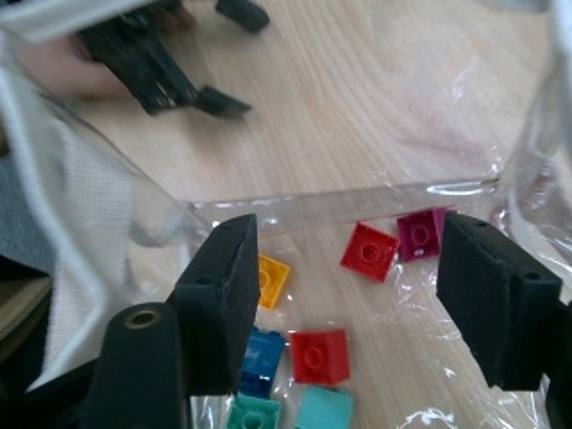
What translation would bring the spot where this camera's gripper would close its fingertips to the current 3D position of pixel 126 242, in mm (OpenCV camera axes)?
(-85, 5, 59)

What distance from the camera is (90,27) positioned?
0.242m

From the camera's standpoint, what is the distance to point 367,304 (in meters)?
0.269

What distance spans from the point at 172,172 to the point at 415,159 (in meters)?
0.188

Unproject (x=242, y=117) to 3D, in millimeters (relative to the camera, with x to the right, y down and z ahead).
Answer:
(-34, -78, 315)

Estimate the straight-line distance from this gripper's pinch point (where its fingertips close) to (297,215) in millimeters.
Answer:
179

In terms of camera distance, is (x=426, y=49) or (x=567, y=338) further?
(x=426, y=49)

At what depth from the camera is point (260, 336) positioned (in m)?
0.258

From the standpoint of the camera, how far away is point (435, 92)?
299 mm

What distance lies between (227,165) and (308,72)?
0.101 m

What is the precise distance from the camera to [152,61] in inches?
10.32

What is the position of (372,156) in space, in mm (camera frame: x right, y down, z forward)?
(67, -45, 294)

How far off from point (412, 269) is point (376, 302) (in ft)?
0.115

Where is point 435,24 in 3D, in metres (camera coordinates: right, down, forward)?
(0.124, -0.159, 0.313)

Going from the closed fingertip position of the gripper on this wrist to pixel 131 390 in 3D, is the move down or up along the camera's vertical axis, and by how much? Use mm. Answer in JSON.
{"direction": "down", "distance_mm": 17}

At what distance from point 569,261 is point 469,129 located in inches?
4.69

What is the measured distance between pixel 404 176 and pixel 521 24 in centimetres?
16.5

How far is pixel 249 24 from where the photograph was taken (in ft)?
1.049

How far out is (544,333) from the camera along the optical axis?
2.68 inches

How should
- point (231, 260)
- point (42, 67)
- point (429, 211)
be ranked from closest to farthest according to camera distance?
point (231, 260)
point (429, 211)
point (42, 67)

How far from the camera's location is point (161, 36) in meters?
0.343

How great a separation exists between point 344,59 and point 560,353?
0.293m

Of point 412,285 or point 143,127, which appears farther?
point 143,127

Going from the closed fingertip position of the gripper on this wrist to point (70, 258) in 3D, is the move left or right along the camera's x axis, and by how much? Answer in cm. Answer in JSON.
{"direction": "left", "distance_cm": 6.9}

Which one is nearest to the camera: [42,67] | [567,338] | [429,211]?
[567,338]

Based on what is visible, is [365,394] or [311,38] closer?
[365,394]

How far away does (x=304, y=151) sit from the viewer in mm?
302
